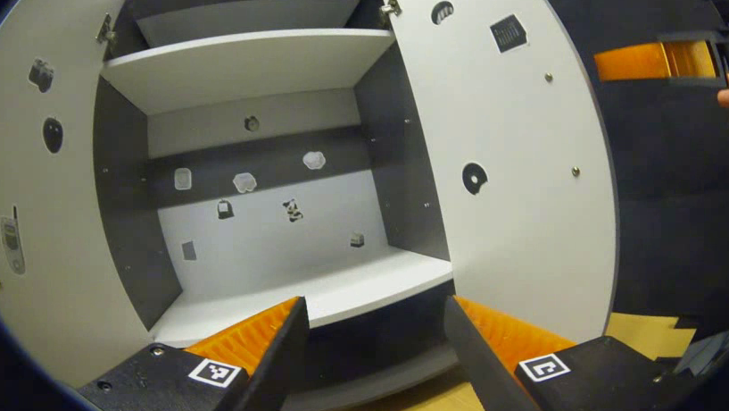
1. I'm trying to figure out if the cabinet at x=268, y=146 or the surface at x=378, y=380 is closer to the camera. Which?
the surface at x=378, y=380
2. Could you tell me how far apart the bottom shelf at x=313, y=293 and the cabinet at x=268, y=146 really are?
13.3 in
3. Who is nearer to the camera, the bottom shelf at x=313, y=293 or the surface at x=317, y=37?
the surface at x=317, y=37
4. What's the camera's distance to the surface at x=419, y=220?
18.8 in
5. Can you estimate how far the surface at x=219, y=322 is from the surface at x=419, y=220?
14.6 in
